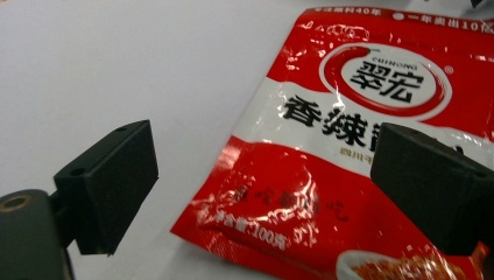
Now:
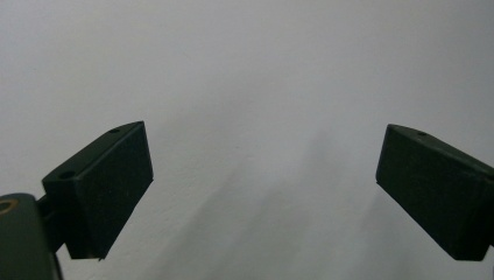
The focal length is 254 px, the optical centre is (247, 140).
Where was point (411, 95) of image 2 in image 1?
hidden
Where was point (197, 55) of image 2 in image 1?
[194, 123]
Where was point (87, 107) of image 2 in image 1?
hidden
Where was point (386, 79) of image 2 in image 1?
hidden
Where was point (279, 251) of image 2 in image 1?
out of view
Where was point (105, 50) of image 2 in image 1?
[91, 116]
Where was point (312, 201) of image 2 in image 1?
out of view
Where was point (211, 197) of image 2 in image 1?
out of view
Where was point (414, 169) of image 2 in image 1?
on the gripper
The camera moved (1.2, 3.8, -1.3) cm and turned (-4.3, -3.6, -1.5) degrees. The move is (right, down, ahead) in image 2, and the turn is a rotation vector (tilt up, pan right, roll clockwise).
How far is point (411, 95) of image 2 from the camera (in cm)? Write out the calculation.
In image 1: hidden, so can't triangulate
Estimated depth ≈ 15.7 cm
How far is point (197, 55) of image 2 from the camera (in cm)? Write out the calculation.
In image 1: (194, 123)
Lens distortion: small
With the camera's turn undone = (194, 123) rotated by (4.3, 3.6, 1.5) degrees = (211, 103)
Shift in y = 103 − 55 = 48 px
Pixels from centre = 103 − 140 = -37 px
Depth = (focal length × move down − pixels from centre × move ahead) ÷ shift = (254 × 3.8 − (-37) × (-1.3)) ÷ 48 = (965.2 − 48.1) ÷ 48 = 917.1 ÷ 48 = 19.1 cm
